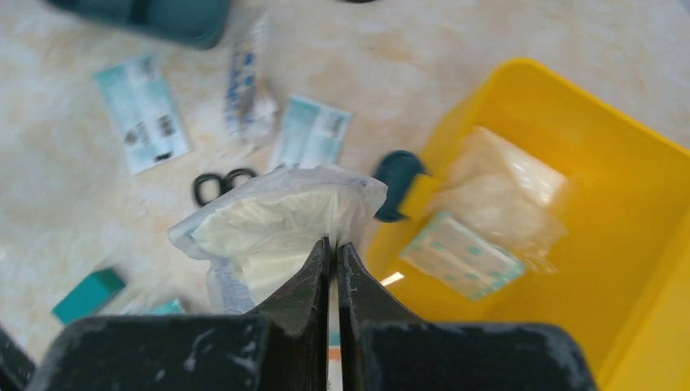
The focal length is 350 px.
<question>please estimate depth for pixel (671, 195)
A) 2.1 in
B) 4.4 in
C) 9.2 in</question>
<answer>C</answer>
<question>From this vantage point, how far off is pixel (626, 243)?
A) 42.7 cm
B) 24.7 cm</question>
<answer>B</answer>
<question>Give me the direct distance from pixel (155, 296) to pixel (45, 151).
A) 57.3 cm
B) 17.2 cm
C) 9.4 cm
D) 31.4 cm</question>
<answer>B</answer>
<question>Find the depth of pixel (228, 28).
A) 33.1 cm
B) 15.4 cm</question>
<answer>A</answer>
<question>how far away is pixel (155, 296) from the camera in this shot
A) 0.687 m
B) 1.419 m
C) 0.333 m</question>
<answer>C</answer>
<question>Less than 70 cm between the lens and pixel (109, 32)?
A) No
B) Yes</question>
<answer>B</answer>
